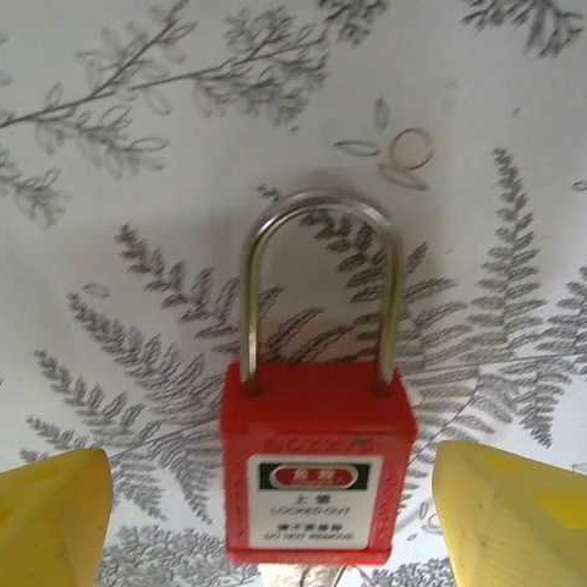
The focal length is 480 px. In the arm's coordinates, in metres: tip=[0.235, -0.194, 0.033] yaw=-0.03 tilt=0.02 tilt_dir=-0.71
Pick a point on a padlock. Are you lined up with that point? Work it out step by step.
Padlock: pixel (317, 434)
Spot straight below the gripper: (272, 463)
Offset right in the image ~ 0.009 m
Offset up in the image ~ 0.007 m
Image right, in the arm's axes = (cos(yaw), sin(yaw)) = (cos(-0.03), sin(-0.03)) = (1.000, -0.030)
Image up, in the arm's axes = (-sin(yaw), cos(yaw)) = (0.030, 1.000)
Move = offset right * image right + offset up * image up = 0.009 * (1.000, -0.030) + 0.007 * (0.030, 1.000) = (0.009, 0.007) m
Target = tip + move = (0.235, -0.194) + (0.009, 0.007) = (0.244, -0.187) m
Distance to move = sqrt(0.009**2 + 0.007**2) = 0.011 m
Lined up (within 0.02 m)? 0.011 < 0.02, so yes
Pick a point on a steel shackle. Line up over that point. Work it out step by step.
Steel shackle: pixel (310, 201)
Spot straight below the gripper: (272, 463)
Offset right in the image ~ 0.008 m
Offset up in the image ~ 0.048 m
Image right, in the arm's axes = (cos(yaw), sin(yaw)) = (cos(-0.03), sin(-0.03)) = (1.000, -0.030)
Image up, in the arm's axes = (-sin(yaw), cos(yaw)) = (0.030, 1.000)
Move = offset right * image right + offset up * image up = 0.008 * (1.000, -0.030) + 0.048 * (0.030, 1.000) = (0.009, 0.048) m
Target = tip + move = (0.235, -0.194) + (0.009, 0.048) = (0.244, -0.146) m
Distance to move = sqrt(0.009**2 + 0.048**2) = 0.049 m
Lined up already (within 0.02 m)? 0.049 >= 0.02, so no
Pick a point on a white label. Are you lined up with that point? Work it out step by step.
White label: pixel (312, 502)
Spot straight below the gripper: (272, 463)
Offset right in the image ~ 0.008 m
Offset up in the image ~ -0.012 m
Image right, in the arm's axes = (cos(yaw), sin(yaw)) = (cos(-0.03), sin(-0.03)) = (1.000, -0.030)
Image up, in the arm's axes = (-sin(yaw), cos(yaw)) = (0.030, 1.000)
Move = offset right * image right + offset up * image up = 0.008 * (1.000, -0.030) + (-0.012) * (0.030, 1.000) = (0.008, -0.012) m
Target = tip + move = (0.235, -0.194) + (0.008, -0.012) = (0.243, -0.206) m
Distance to move = sqrt(0.008**2 + (-0.012)**2) = 0.014 m
Lined up (within 0.02 m)? 0.014 < 0.02, so yes
